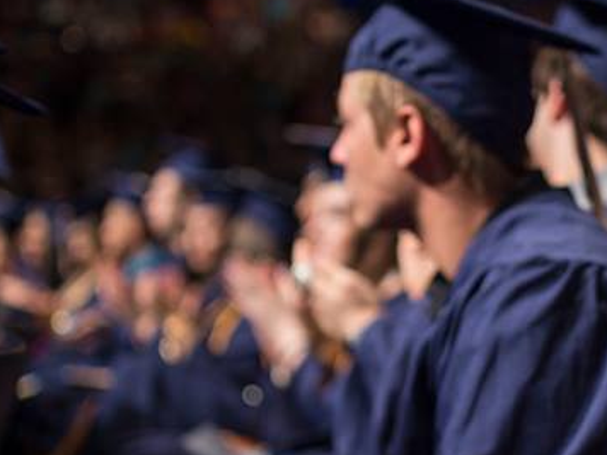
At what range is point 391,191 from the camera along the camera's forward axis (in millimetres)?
2877

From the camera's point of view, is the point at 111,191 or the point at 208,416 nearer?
the point at 208,416

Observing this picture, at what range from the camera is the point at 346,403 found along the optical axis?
3613mm

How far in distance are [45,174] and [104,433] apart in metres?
5.01

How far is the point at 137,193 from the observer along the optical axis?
9.10 metres

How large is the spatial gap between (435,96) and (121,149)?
7704 millimetres

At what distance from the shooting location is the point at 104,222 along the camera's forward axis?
8980mm

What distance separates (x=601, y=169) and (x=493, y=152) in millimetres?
1363

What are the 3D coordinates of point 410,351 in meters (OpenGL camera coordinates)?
(0.20, -0.23, -2.72)

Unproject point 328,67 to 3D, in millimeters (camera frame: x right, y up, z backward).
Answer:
(180, 1138, -10642)

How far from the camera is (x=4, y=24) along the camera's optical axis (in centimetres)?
1022

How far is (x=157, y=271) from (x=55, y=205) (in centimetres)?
272

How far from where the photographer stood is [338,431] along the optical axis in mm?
3590

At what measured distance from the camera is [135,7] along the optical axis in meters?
10.6

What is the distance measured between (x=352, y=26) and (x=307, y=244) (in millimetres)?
5664

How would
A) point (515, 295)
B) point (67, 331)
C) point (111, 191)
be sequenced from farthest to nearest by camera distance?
point (111, 191) → point (67, 331) → point (515, 295)

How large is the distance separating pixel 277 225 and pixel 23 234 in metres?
3.68

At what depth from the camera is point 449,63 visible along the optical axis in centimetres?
284

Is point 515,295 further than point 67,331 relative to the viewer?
No

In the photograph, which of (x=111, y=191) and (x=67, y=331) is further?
(x=111, y=191)

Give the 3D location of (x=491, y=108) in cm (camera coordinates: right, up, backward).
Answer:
(36, 23, -283)

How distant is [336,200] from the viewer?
499 centimetres

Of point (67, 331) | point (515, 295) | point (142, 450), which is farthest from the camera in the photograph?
point (67, 331)
